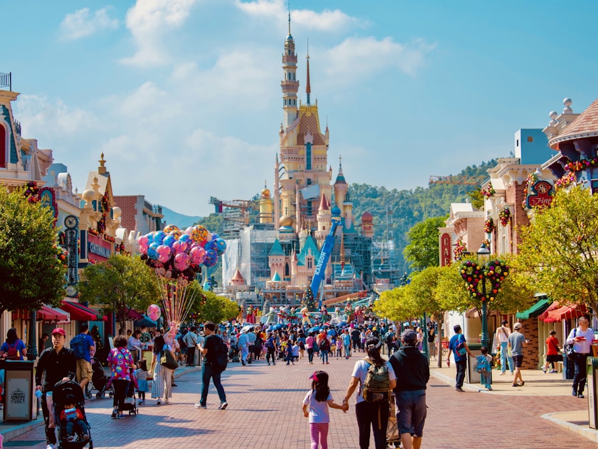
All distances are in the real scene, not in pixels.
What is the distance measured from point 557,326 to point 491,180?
451 inches

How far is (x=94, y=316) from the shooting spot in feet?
121

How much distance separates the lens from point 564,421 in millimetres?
16439

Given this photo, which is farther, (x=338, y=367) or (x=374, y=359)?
(x=338, y=367)

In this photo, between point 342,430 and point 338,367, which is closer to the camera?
point 342,430

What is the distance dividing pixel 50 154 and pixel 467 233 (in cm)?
2238

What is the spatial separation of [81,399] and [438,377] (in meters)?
20.2

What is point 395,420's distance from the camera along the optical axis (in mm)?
12478

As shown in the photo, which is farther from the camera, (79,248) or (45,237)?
(79,248)

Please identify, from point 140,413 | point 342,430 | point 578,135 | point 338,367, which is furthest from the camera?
point 338,367

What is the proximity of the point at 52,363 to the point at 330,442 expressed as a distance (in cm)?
408

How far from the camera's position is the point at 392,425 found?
12407mm

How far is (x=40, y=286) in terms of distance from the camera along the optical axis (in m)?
23.5

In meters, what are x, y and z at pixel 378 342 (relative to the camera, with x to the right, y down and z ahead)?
(0.96, 1.43, 12.31)

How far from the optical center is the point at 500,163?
5249 centimetres

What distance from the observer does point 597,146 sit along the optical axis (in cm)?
3030

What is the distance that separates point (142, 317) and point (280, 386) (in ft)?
71.1

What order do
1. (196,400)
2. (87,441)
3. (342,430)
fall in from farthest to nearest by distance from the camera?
(196,400), (342,430), (87,441)

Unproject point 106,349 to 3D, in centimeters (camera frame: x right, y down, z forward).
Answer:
(-595, 387, 3150)

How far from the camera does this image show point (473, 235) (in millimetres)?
54729

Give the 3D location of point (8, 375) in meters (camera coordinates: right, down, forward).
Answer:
(-4.94, 2.57, 17.29)

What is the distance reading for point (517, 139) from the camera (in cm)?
4792

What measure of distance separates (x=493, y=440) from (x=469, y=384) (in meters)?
11.9
